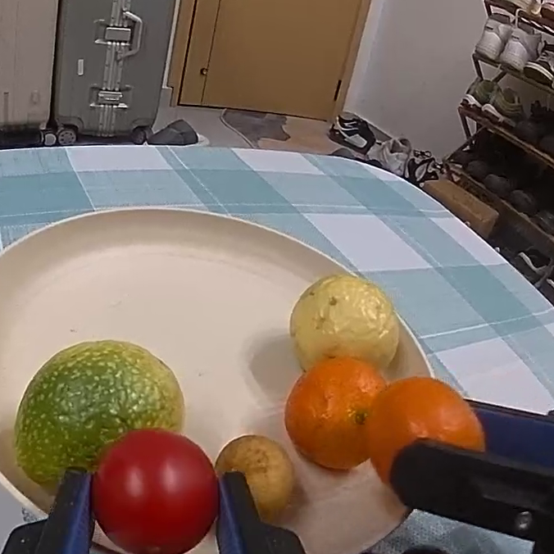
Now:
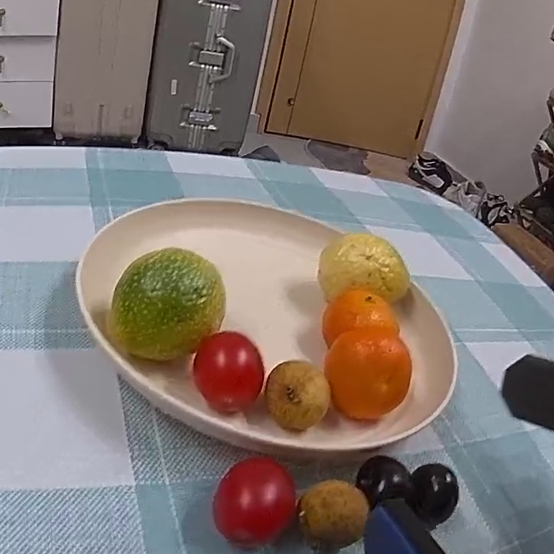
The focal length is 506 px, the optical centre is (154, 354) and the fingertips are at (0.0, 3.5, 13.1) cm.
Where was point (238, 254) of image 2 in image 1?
[161, 278]
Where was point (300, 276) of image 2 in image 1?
[238, 298]
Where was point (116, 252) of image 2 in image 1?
[5, 299]
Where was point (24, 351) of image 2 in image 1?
out of view
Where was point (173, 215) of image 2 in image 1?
[76, 237]
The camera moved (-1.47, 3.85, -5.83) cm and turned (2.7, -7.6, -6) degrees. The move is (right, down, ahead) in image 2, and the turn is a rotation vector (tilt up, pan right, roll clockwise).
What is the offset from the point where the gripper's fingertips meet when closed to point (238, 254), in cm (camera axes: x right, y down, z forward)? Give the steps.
Match in image 1: (161, 278)
Lens distortion: small
Without the rotation = (161, 278) rotated by (-2.7, 7.6, 6) degrees = (235, 306)
Disparity in y = 306 − 254 = 52 px
Pixels from centre = 306 − 354 = -48 px
Depth = (focal length × move down − pixels from centre × move ahead) ÷ disparity = (506 × 3.85 − (-48) × (-5.83)) ÷ 52 = (1948.1 − 279.84) ÷ 52 = 1668.26 ÷ 52 = 32.1 cm
Right of the camera ≈ 5.5 cm
Down from the camera ≈ -6.5 cm
From the fingertips = (right, down, depth) − fingertips = (5.5, -6.5, 32.1) − (0.0, 3.5, 13.1) = (5.5, -10.0, 19.0) cm
Between the fingers? no
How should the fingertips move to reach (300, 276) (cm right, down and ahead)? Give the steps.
Match in image 1: (238, 298)
Lens distortion: small
Without the rotation = (238, 298) rotated by (-2.7, 7.6, 6) degrees = (313, 334)
Disparity in y = 334 − 276 = 58 px
Pixels from centre = 334 − 354 = -20 px
Depth = (focal length × move down − pixels from centre × move ahead) ÷ disparity = (506 × 3.85 − (-20) × (-5.83)) ÷ 58 = (1948.1 − 116.6) ÷ 58 = 1831.5 ÷ 58 = 31.6 cm
Right of the camera ≈ 9.5 cm
Down from the camera ≈ -5.1 cm
From the fingertips = (right, down, depth) − fingertips = (9.5, -5.1, 31.6) − (0.0, 3.5, 13.1) = (9.5, -8.6, 18.5) cm
Between the fingers? no
